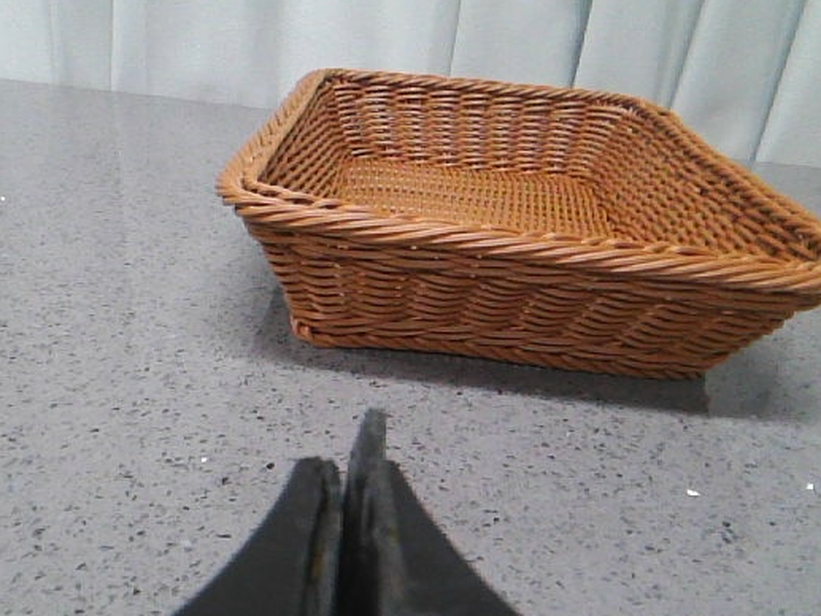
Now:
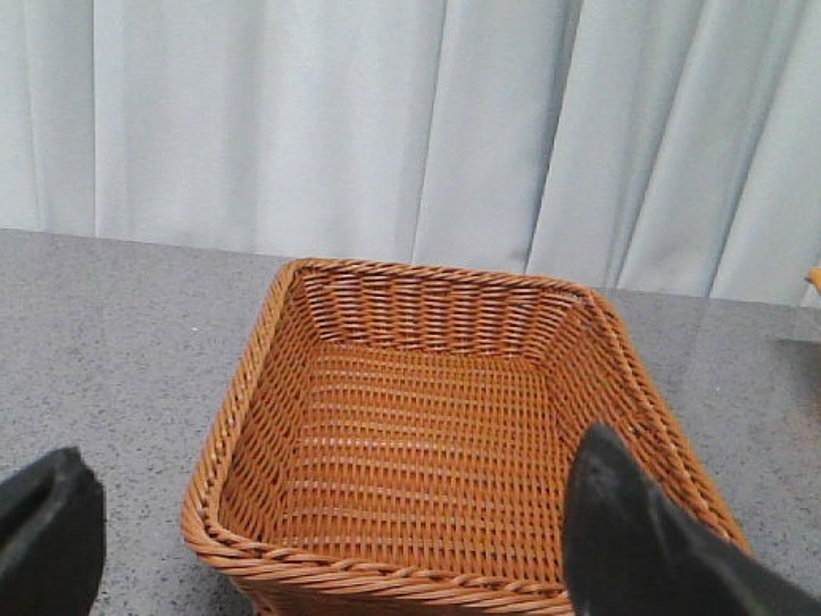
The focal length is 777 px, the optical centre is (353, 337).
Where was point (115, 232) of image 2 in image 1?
[132, 84]
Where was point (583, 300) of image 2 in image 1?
[634, 108]
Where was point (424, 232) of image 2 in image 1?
hidden
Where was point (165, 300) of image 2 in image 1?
[186, 133]
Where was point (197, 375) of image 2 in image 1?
hidden
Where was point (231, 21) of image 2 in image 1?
out of view
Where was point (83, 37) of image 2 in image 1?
out of view
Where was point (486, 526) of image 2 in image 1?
hidden
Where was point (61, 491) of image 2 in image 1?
on the gripper
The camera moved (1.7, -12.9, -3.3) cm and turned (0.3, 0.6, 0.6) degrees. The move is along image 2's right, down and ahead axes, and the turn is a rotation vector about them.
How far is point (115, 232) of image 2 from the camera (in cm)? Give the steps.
Match in image 1: (132, 84)
Lens distortion: small
Corrected for the turn = (132, 84) rotated by (-0.3, -0.6, -0.6) degrees = (121, 90)
Disparity in y = 90 − 232 = -142 px
Pixels from centre = 90 − 337 = -247 px
Depth = (focal length × move down − pixels from centre × move ahead) / disparity = (777 × (-12.9) − (-247) × (-3.3)) / (-142) = (-10023.3 − 815.1) / (-142) = -10838.4 / (-142) = 76.3 cm
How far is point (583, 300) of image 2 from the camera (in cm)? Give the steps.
Match in image 1: (634, 108)
Lens distortion: small
Corrected for the turn = (634, 108) rotated by (-0.3, -0.6, -0.6) degrees = (622, 110)
Disparity in y = 110 − 300 = -190 px
Pixels from centre = 110 − 337 = -227 px
Depth = (focal length × move down − pixels from centre × move ahead) / disparity = (777 × (-12.9) − (-227) × (-3.3)) / (-190) = (-10023.3 − 749.1) / (-190) = -10772.4 / (-190) = 56.7 cm
